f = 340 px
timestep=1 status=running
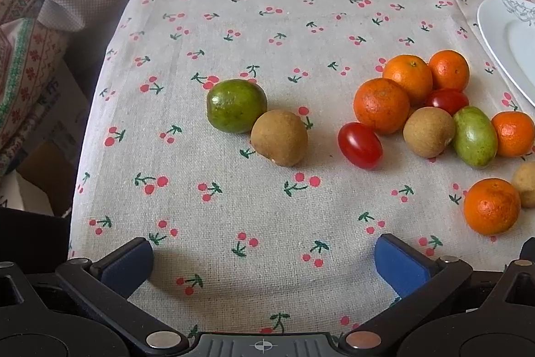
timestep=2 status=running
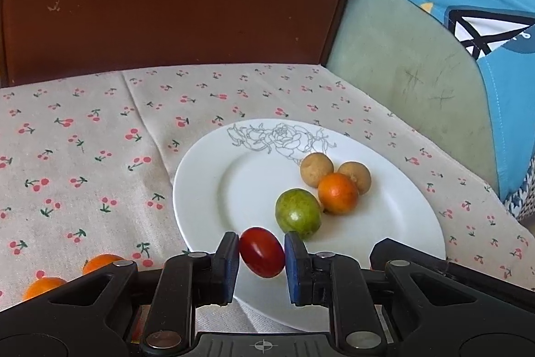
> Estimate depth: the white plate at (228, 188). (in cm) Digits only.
23.4
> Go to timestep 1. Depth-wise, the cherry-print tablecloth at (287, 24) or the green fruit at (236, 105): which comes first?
green fruit
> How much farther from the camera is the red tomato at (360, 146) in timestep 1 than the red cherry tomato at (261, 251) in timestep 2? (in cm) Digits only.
2.7
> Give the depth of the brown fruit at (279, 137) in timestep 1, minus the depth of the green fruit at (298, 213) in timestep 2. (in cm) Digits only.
-4.4
